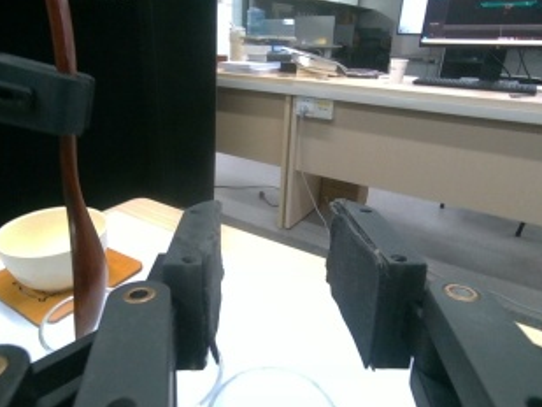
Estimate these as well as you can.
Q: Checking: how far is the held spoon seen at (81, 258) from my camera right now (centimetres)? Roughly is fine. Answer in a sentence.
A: The held spoon seen at (81, 258) appears at a camera distance of 18cm.
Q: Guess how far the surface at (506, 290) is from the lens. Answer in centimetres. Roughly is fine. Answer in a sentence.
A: From the look of it, the surface at (506, 290) is 163cm from the camera.
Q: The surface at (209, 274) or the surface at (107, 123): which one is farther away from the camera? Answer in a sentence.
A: In this photo, of the surface at (209, 274) and the surface at (107, 123), the more distant one is the surface at (107, 123).
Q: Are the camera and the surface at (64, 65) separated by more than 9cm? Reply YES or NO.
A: YES
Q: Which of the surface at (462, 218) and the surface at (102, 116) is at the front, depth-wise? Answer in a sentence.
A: Of the surface at (462, 218) and the surface at (102, 116), the lower depth value goes to the surface at (102, 116).
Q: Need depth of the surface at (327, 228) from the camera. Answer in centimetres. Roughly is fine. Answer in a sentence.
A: Relative to the camera, the surface at (327, 228) sits at a depth of 205cm.
